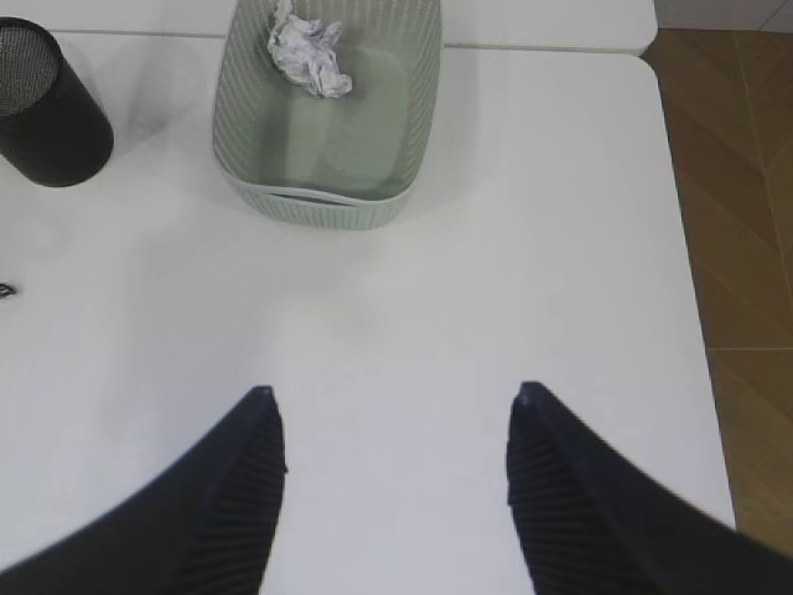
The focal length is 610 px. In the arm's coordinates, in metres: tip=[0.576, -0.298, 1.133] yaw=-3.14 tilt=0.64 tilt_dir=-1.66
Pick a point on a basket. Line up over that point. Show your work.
Basket: pixel (328, 150)
Where the gripper would land: (353, 402)
Gap right in the picture ≈ -0.021 m
Gap up in the picture ≈ 0.213 m
Picture right, in the arm's axes = (cos(yaw), sin(yaw)) = (cos(-3.14), sin(-3.14)) = (-1.000, -0.002)
Picture up, in the arm's axes = (-sin(yaw), cos(yaw)) = (0.002, -1.000)
Move = gap right × picture right + gap up × picture up = -0.021 × (-1.000, -0.002) + 0.213 × (0.002, -1.000) = (0.021, -0.213) m
New position = tip + move = (0.576, -0.298) + (0.021, -0.213) = (0.597, -0.511) m
Length of the move = √(0.021² + (-0.213)²) = 0.214 m
Lined up before the move (within 0.02 m)? 0.214 ≥ 0.02, so no
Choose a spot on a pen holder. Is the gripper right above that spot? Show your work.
Pen holder: pixel (43, 105)
Where the gripper would land: (353, 402)
Gap right in the picture ≈ -0.208 m
Gap up in the picture ≈ 0.197 m
Picture right, in the arm's axes = (cos(yaw), sin(yaw)) = (cos(-3.14), sin(-3.14)) = (-1.000, -0.002)
Picture up, in the arm's axes = (-sin(yaw), cos(yaw)) = (0.002, -1.000)
Move = gap right × picture right + gap up × picture up = -0.208 × (-1.000, -0.002) + 0.197 × (0.002, -1.000) = (0.208, -0.197) m
New position = tip + move = (0.576, -0.298) + (0.208, -0.197) = (0.784, -0.495) m
Length of the move = √(0.208² + (-0.197)²) = 0.286 m
Lined up (within 0.02 m)? 0.286 ≥ 0.02, so no
